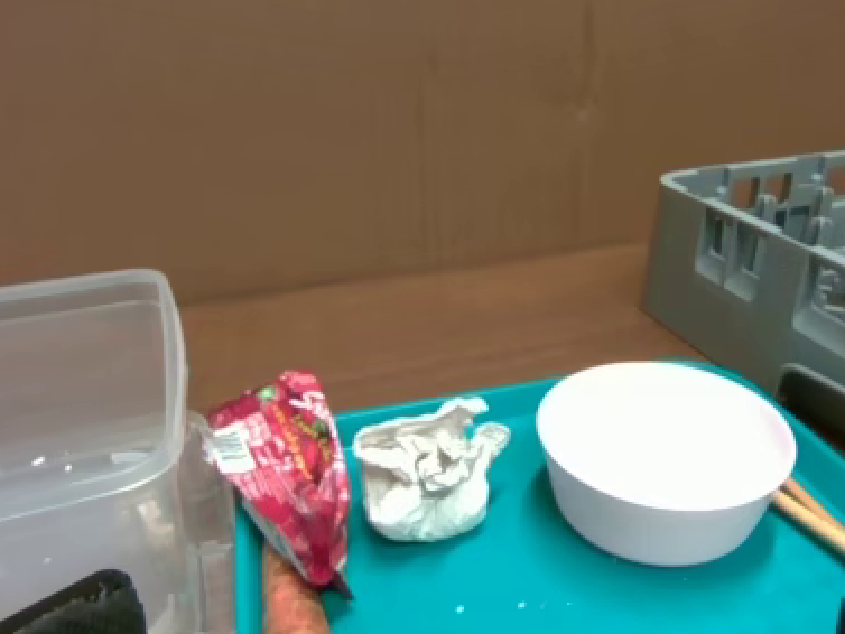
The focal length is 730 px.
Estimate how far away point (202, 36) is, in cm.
51.2
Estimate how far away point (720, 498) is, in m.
0.35
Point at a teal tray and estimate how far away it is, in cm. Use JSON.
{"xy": [498, 619], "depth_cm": 30.5}
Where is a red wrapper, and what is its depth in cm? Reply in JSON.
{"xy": [279, 455], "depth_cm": 35.7}
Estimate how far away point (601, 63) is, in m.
0.62
